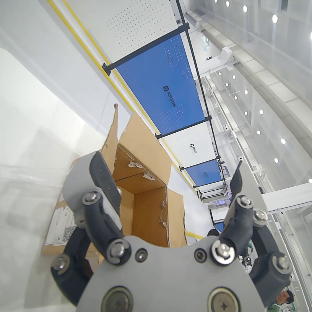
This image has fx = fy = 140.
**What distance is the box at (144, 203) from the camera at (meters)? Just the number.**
0.58

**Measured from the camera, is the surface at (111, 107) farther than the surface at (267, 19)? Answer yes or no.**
no

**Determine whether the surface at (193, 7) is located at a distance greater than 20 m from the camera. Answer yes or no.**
no

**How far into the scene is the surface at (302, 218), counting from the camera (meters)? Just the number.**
4.72

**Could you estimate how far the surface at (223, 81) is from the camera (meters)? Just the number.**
6.48

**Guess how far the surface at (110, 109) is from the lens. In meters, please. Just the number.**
1.83

